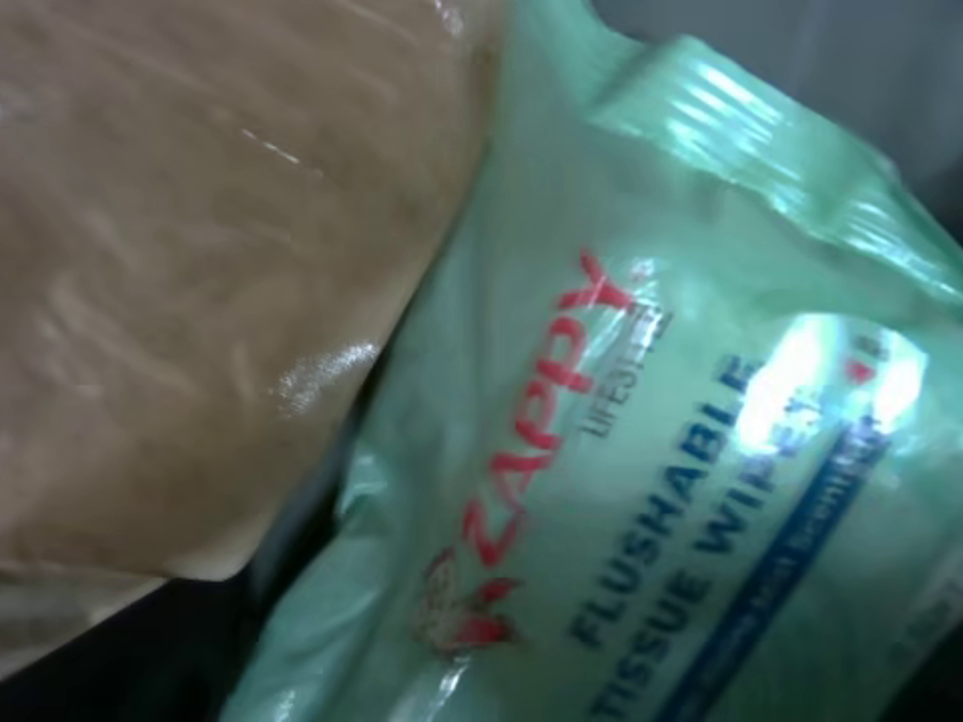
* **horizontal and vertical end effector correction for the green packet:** right 22 mm, up 42 mm
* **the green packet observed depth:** 63 mm
